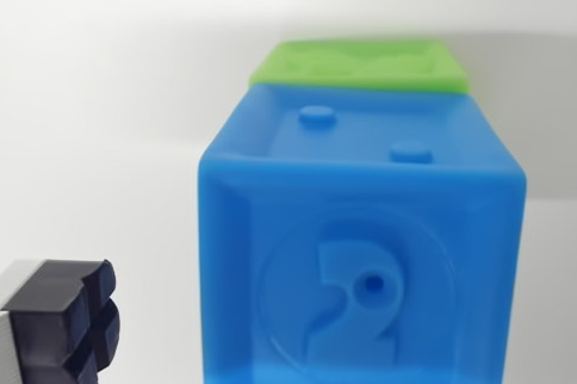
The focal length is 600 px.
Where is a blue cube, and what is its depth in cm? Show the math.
Location: (363, 209)
Edge pixels: (200, 244), (517, 244)
Span in pixels = 517 - 200 = 317 px
Actual span ≈ 5.3 cm
Distance from the camera = focal length · actual span / span in pixels = 600 · 5.3 / 317 = 10.0 cm
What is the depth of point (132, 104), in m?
0.204
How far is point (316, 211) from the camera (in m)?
0.101
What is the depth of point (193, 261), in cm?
22.1
